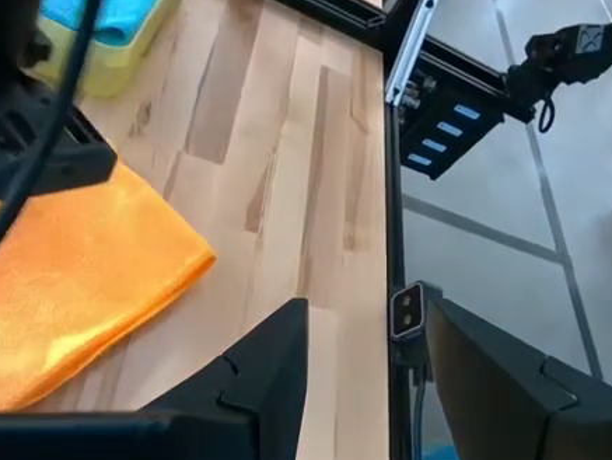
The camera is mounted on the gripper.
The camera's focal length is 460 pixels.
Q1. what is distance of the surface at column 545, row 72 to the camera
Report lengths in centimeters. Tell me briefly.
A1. Roughly 66.7 cm.

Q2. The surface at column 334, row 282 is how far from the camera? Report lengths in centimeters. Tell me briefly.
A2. 43.1 cm, roughly.

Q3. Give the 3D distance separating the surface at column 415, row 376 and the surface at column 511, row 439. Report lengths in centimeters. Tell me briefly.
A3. Roughly 34.5 cm.

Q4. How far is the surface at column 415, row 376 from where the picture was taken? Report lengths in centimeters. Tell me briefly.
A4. Looks like 39.0 cm.

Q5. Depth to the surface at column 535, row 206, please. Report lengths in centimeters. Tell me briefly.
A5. Roughly 213.4 cm.

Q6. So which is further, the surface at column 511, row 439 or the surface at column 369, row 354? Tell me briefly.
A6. Farther: the surface at column 369, row 354

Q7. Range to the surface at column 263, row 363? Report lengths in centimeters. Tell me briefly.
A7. The surface at column 263, row 363 sits about 7.1 cm away.

